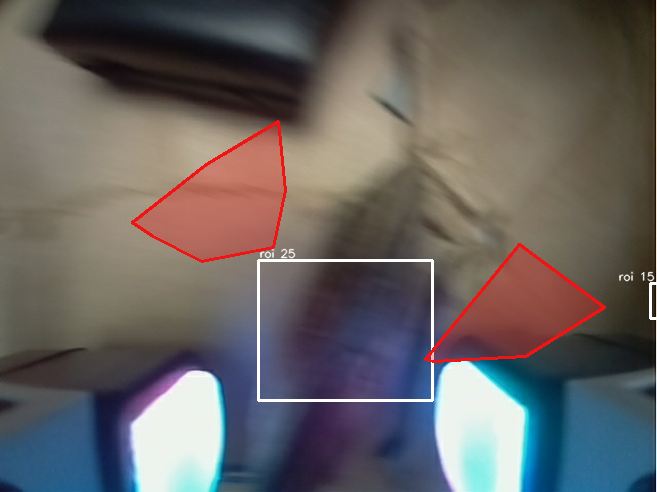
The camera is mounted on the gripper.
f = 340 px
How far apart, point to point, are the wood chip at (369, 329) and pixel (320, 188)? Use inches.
1.3 inches
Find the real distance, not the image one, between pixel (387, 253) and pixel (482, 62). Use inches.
1.9 inches
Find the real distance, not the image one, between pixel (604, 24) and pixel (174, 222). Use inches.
4.4 inches
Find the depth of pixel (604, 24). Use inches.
2.8 inches
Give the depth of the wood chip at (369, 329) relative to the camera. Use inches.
3.0 inches
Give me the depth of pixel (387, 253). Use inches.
2.9 inches
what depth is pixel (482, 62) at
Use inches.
2.8 inches
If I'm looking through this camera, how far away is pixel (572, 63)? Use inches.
2.9 inches
